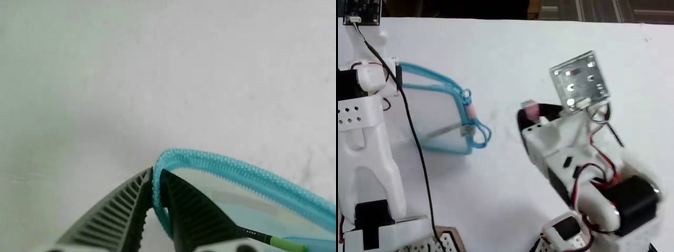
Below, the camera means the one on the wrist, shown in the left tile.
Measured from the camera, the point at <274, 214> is 240 millimetres away.
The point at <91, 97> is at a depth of 296 millimetres.
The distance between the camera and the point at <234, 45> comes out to 290 millimetres.
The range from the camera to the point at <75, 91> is 298 millimetres.
